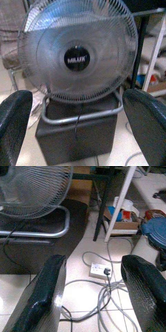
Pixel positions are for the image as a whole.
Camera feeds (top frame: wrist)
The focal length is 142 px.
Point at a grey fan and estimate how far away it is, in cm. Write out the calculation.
Location: (78, 52)
Edges: (18, 51), (136, 51)
Size in pixels = 136 − 18 = 118 px
Real size ≈ 42.0 cm
Distance from the camera = focal length × real size / size in pixels = 142 × 42.0 / 118 = 50.5 cm
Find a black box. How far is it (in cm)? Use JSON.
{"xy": [78, 135], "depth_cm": 63.3}
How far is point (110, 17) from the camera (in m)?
0.465
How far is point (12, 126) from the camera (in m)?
0.069
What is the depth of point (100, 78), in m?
0.545
